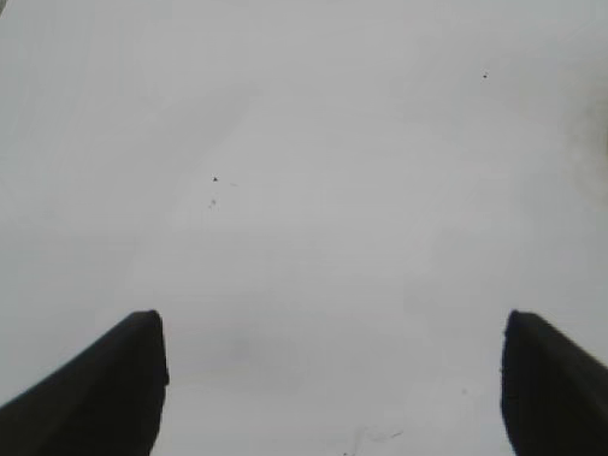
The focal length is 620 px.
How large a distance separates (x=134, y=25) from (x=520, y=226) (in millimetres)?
352

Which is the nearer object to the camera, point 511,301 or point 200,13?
point 511,301

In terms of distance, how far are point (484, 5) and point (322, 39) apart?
0.479 feet

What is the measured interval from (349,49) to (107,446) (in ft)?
1.458

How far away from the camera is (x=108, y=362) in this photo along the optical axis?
0.099 meters

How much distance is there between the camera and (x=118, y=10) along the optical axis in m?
0.537

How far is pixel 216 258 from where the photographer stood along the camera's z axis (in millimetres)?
397

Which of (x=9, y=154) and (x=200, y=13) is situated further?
(x=200, y=13)

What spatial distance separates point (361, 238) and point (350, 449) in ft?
0.430

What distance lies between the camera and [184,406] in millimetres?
347

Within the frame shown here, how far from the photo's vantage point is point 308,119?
0.460 metres

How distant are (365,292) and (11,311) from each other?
0.695 ft

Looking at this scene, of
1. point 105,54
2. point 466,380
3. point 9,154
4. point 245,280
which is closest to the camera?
point 466,380

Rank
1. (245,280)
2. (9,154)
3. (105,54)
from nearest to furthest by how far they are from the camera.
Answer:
1. (245,280)
2. (9,154)
3. (105,54)

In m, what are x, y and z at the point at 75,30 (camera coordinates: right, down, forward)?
(-0.189, -0.164, 0.525)

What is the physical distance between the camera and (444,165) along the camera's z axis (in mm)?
432

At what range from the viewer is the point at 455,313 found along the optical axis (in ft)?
1.212

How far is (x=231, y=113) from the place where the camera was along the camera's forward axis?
46.6 centimetres

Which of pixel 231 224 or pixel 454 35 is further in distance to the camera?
pixel 454 35

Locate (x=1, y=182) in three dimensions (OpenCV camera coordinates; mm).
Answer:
(-206, -32, 438)

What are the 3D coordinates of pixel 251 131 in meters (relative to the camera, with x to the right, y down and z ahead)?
(-0.039, -0.071, 0.456)

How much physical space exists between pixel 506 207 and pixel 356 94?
0.144 m

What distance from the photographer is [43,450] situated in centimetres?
7.8
